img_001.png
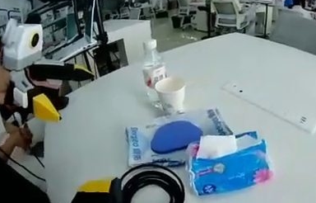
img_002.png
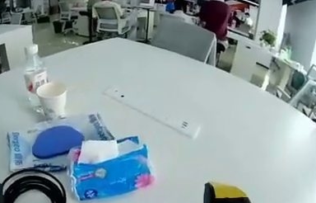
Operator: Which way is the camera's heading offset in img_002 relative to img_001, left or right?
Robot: right
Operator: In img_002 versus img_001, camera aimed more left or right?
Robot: right
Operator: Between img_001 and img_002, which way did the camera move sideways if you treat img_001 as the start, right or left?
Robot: right
